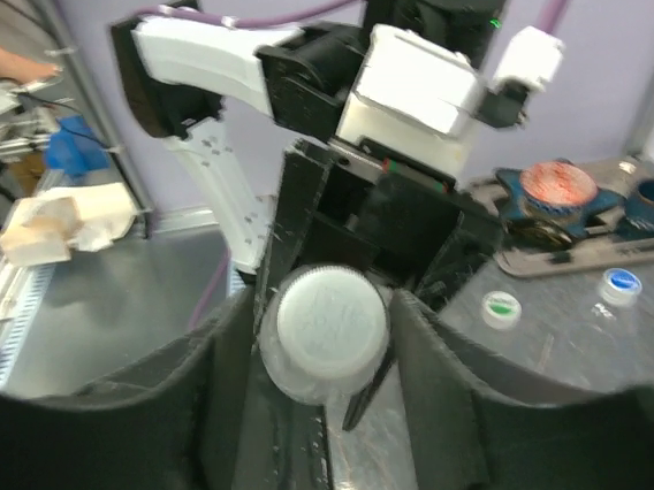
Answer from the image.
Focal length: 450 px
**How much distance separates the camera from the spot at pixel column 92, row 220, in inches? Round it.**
35 in from the camera.

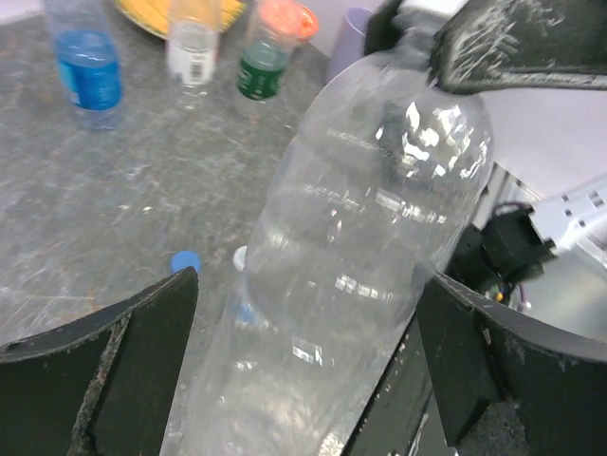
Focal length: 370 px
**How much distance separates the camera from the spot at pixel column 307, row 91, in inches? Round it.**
27 in from the camera.

